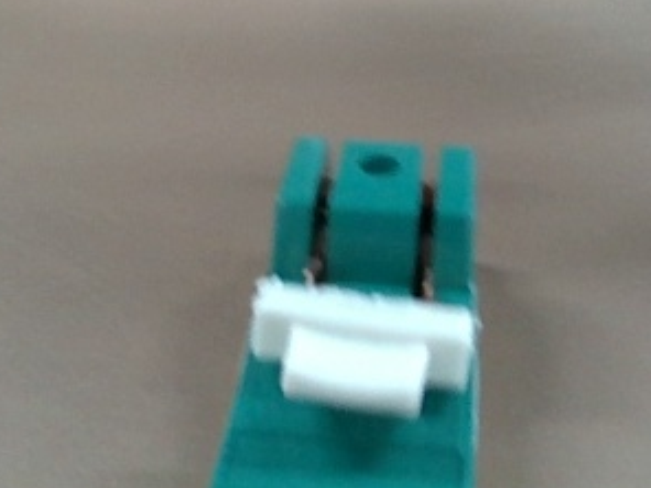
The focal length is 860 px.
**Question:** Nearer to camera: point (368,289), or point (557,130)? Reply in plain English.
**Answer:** Point (368,289) is nearer the lens.

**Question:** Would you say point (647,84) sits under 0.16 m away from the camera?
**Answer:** No

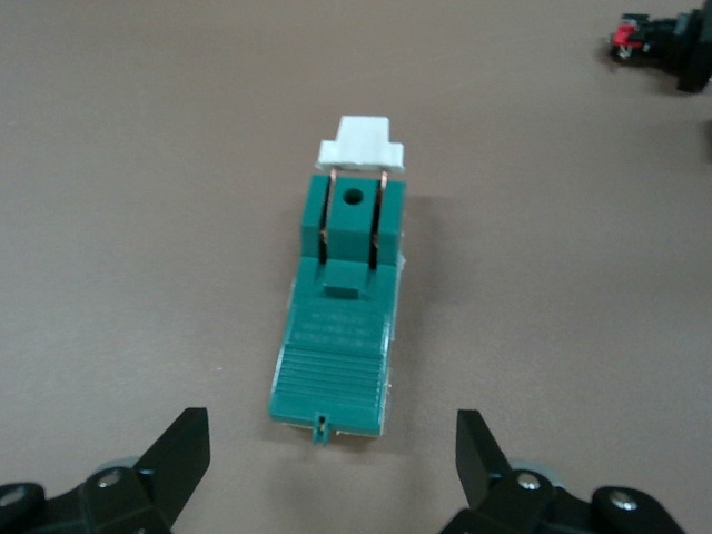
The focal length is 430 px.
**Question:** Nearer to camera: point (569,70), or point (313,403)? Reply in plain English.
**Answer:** Point (313,403) is nearer the lens.

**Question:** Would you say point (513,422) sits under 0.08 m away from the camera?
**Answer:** No

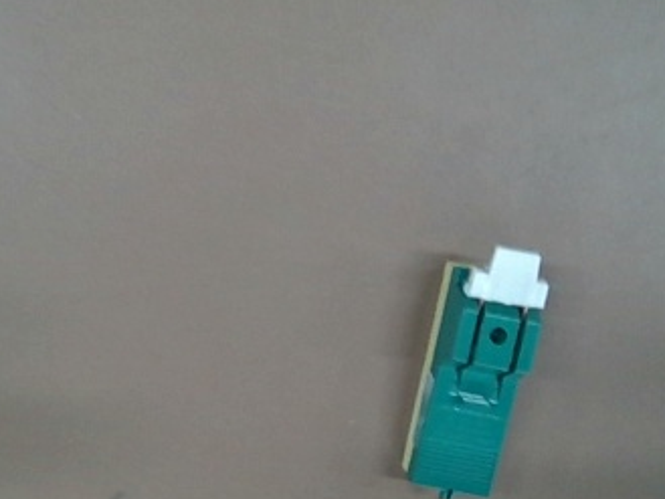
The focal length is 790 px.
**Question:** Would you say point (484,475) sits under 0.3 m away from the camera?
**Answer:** No

